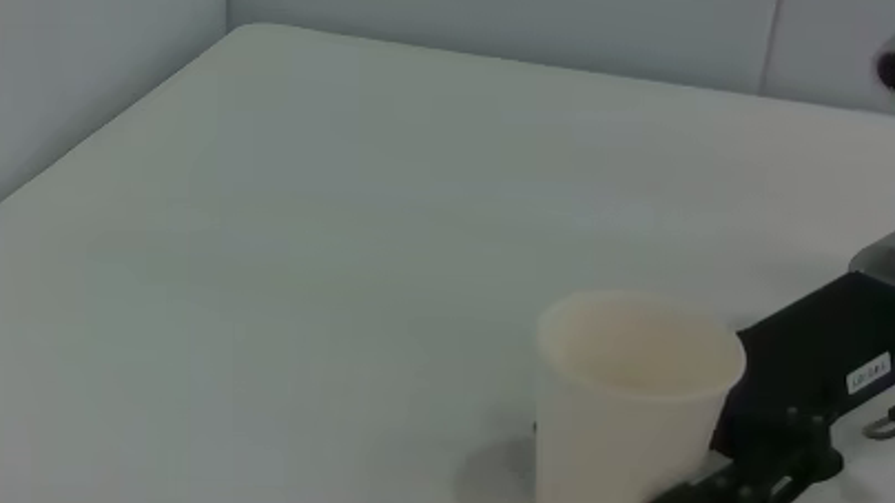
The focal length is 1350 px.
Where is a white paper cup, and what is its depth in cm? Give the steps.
Position in the image: (639, 371)
Edge pixels: (536, 389), (702, 462)
Apparent span = sqrt((702 - 536)^2 + (462 - 389)^2) = 181 px
True span: about 6.2 cm
Distance = focal length * true span / apparent span = 1350 * 6.2 / 181 = 46.2 cm
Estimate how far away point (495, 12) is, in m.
0.948
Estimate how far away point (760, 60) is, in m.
0.903
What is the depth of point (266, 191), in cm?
76.0
